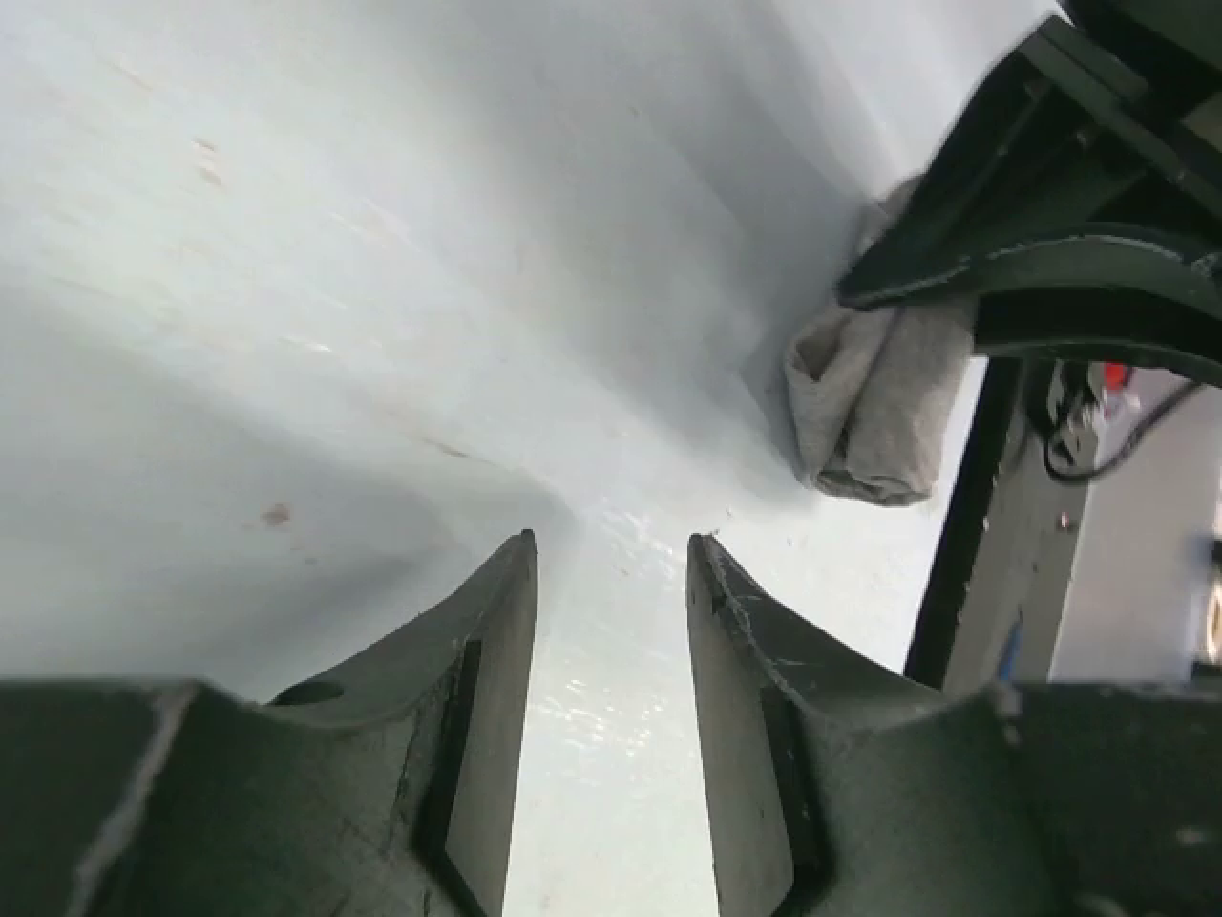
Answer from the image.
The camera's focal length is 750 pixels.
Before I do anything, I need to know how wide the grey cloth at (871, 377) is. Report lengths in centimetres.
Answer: Approximately 4.6 centimetres.
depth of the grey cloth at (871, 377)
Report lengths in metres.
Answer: Approximately 0.211 metres.
